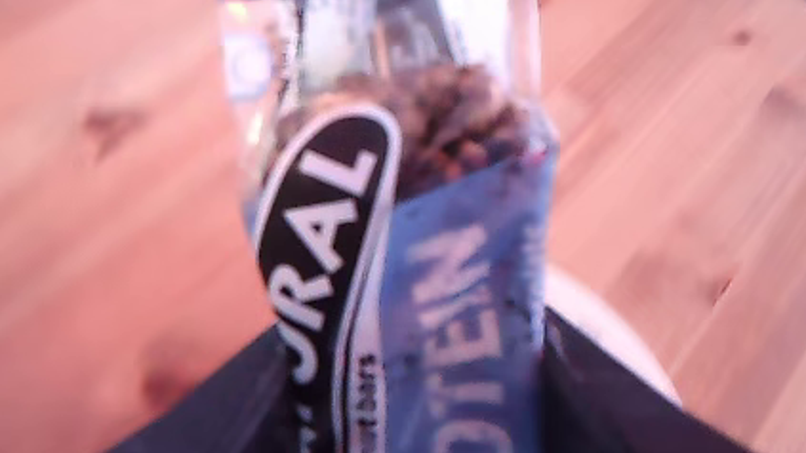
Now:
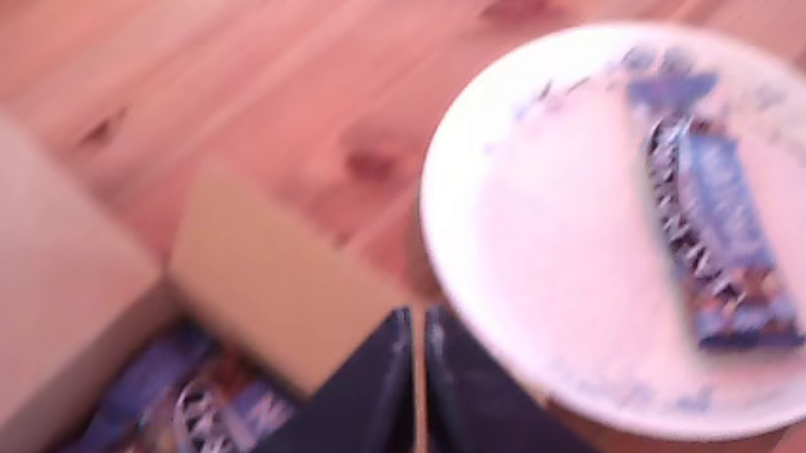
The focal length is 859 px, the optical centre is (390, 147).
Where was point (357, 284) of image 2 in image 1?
out of view
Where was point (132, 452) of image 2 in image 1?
out of view
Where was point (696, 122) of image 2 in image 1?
hidden
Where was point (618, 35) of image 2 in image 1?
hidden
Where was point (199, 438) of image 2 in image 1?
out of view
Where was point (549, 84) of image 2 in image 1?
hidden
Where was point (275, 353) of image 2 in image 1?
out of view
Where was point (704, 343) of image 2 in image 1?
out of view
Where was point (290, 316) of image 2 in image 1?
out of view
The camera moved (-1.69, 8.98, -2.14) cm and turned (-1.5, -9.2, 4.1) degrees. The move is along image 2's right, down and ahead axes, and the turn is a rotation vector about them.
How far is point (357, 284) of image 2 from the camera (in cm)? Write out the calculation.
Same point in image 1: out of view, so can't triangulate
Estimated depth: about 25.0 cm
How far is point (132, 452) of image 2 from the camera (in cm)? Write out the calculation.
Same point in image 1: out of view, so can't triangulate
Estimated depth: about 28.6 cm
